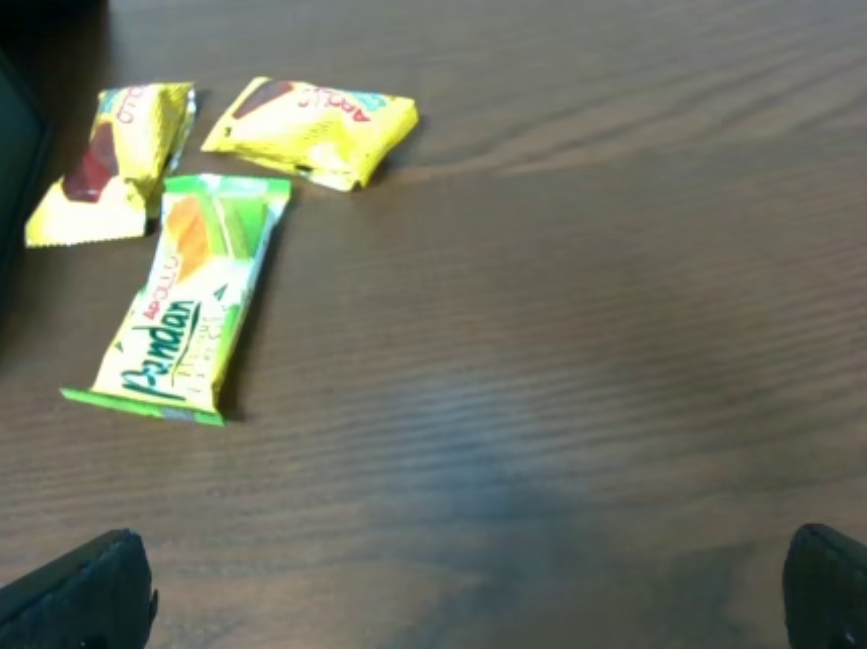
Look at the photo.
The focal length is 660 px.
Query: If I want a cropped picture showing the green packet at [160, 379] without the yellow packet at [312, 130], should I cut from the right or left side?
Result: right
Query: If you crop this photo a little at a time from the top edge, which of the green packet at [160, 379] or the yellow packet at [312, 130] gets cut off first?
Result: the yellow packet
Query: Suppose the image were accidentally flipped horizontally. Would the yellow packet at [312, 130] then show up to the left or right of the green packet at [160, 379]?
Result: left
